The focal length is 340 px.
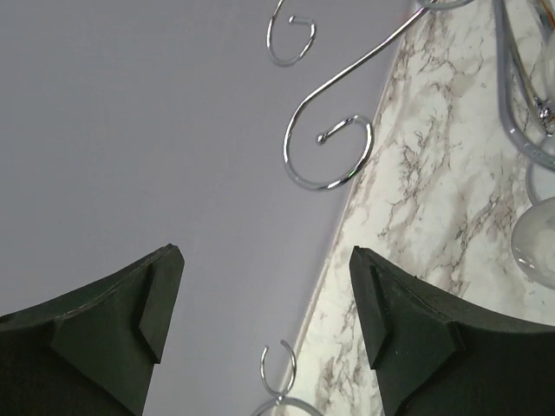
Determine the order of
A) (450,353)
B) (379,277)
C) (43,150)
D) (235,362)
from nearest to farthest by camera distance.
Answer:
(450,353) → (379,277) → (43,150) → (235,362)

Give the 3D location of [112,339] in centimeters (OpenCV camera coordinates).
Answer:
(-4.5, 3.4, 8.9)

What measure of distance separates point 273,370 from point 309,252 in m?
0.22

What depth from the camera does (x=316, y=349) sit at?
57.2cm

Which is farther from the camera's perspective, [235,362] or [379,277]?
[235,362]

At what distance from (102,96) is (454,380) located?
16.68 inches

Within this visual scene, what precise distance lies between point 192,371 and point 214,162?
1.040 feet

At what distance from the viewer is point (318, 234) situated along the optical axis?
0.60 m

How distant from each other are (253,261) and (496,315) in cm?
47.0

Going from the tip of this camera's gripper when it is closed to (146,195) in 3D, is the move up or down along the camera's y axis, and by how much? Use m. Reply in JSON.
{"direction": "up", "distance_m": 0.040}

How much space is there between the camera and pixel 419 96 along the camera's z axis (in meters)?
0.54

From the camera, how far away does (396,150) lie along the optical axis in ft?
1.79

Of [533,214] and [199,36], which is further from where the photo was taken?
[199,36]

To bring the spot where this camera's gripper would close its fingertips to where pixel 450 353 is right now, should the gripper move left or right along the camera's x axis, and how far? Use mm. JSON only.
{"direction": "right", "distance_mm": 39}

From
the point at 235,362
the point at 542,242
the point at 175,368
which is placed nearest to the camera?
the point at 542,242

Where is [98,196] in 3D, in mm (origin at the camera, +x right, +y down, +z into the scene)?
(-214, -19, 398)

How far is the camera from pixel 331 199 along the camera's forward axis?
0.60 m

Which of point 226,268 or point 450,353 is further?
point 226,268

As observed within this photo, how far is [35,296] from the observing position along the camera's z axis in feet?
1.25

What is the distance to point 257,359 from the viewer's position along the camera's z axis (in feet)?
1.90

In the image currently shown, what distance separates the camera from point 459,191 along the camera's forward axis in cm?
45.0

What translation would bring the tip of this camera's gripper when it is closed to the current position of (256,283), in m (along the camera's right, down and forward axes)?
(-0.032, 0.096, 0.397)

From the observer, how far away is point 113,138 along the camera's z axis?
393mm

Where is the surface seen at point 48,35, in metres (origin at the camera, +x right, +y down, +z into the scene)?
(-0.236, -0.180, 0.341)

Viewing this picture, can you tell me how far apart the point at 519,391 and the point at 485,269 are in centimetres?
40.9

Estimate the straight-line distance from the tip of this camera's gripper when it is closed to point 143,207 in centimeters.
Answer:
32.6
